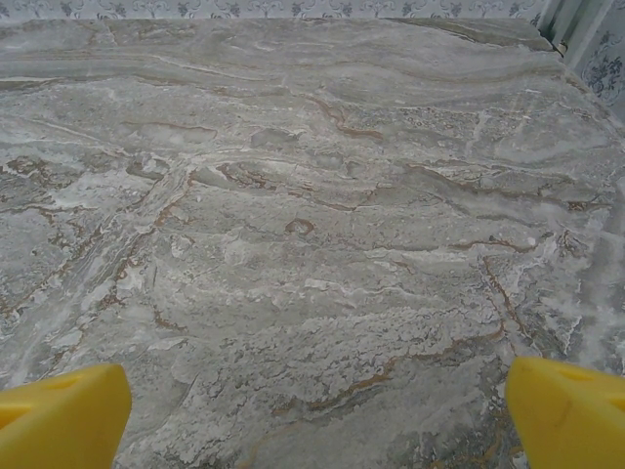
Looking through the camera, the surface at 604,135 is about 26.2 cm away.
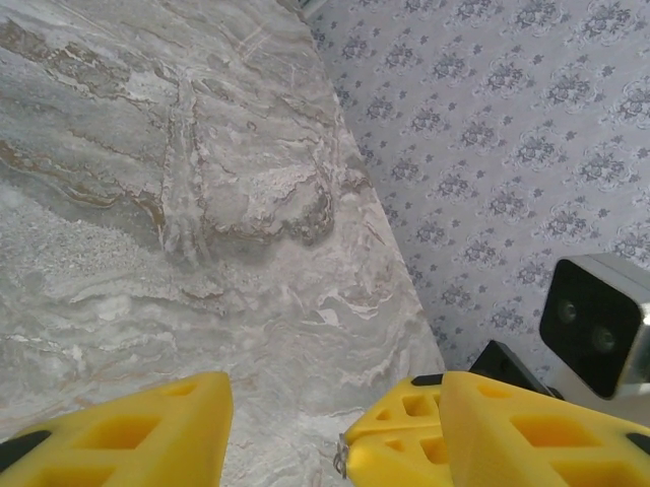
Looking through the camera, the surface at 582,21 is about 51.7 cm away.
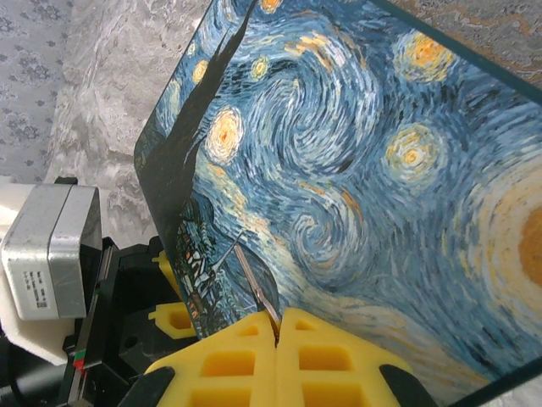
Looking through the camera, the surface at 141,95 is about 35.9 cm away.
